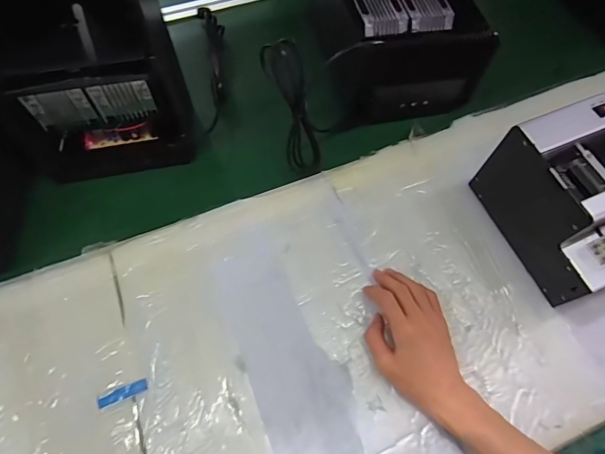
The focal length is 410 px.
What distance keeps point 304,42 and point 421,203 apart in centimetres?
32.0

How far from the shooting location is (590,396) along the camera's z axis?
1.519 feet

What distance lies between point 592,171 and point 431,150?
7.71 inches

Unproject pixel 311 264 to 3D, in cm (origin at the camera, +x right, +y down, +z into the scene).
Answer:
(1.2, 4.3, 51.2)

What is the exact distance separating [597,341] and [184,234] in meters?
0.50

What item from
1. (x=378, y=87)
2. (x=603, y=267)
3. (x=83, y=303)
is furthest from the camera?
(x=378, y=87)

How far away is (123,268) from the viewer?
506 mm

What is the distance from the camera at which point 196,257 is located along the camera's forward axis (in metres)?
0.51

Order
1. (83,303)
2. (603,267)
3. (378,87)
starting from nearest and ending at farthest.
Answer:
(603,267)
(83,303)
(378,87)

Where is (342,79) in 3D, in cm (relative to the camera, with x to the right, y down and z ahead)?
(5.6, -20.9, 55.6)

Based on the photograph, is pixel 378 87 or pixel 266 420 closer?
pixel 266 420

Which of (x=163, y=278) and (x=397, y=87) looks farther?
(x=397, y=87)

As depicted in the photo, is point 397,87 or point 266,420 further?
point 397,87

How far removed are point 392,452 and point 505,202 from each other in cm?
30.3

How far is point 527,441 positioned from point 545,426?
0.188ft

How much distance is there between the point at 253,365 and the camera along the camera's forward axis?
463 millimetres

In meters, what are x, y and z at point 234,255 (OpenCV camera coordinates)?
(-0.083, 0.032, 0.510)

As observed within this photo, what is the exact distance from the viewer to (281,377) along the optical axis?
0.46 metres

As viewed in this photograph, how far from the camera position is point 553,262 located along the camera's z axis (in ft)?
1.50

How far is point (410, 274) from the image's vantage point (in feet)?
1.67

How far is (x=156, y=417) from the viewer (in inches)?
17.52

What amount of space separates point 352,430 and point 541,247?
288 millimetres

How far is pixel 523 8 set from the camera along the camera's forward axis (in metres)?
0.65
